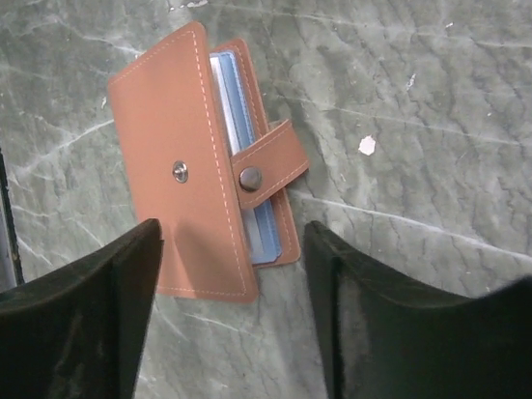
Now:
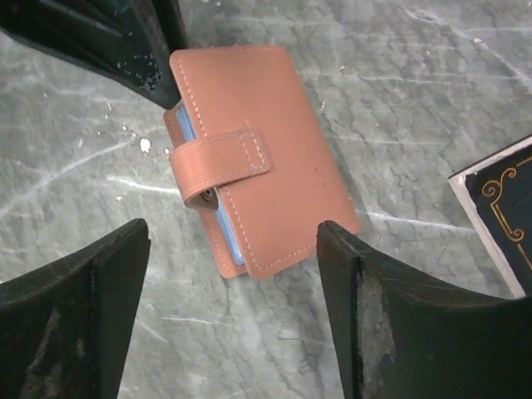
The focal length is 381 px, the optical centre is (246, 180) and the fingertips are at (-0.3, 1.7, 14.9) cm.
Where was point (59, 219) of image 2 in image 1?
[80, 187]
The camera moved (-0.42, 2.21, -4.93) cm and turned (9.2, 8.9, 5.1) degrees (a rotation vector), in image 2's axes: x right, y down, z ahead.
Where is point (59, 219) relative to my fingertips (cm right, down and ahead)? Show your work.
In image 1: (80, 187)
Lens distortion: small
With the camera's turn undone = (80, 187) rotated by (-9.2, -8.9, -5.1) degrees = (4, 272)
Disparity in x = 4 - 59 = -55 px
Pixels from centre = 4 - 246 = -242 px
Depth = (focal length * move right - pixels from centre * move ahead) / disparity = (381 * (-0.42) - (-242) * (-4.93)) / (-55) = (-160.02 - 1193.06) / (-55) = -1353.08 / (-55) = 24.6 cm
Right of the camera ~ -12.2 cm
Down from the camera ~ 2.5 cm
From the fingertips = (right, down, depth) - fingertips = (-12.2, 2.5, 24.6) - (-0.3, 1.7, 14.9) = (-11.9, 0.8, 9.7) cm
Between the fingers? no
